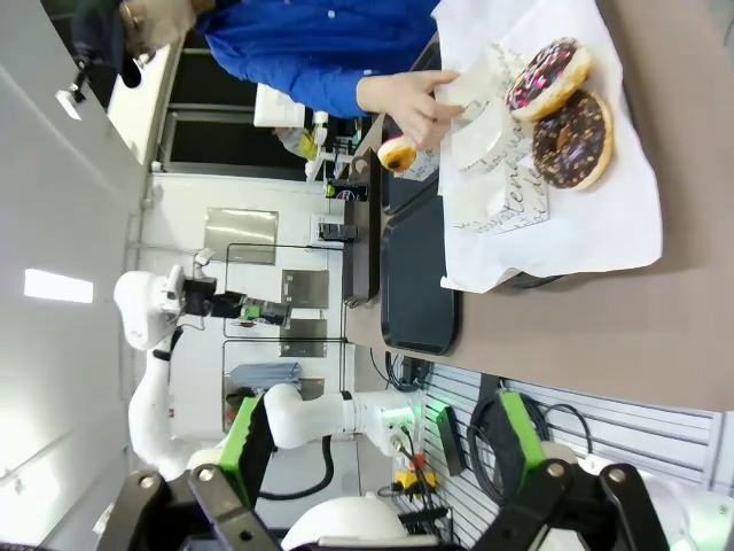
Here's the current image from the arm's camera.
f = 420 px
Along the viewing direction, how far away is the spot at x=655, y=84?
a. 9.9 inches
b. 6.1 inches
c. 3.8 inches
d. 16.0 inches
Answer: a
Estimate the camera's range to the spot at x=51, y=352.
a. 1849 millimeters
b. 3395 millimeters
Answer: a
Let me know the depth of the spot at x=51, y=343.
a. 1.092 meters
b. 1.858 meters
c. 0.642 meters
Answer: b
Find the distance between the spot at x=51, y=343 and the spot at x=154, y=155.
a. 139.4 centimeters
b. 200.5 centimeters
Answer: b
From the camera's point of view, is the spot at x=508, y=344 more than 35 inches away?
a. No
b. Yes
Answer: a
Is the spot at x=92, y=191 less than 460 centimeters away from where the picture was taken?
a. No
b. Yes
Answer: b
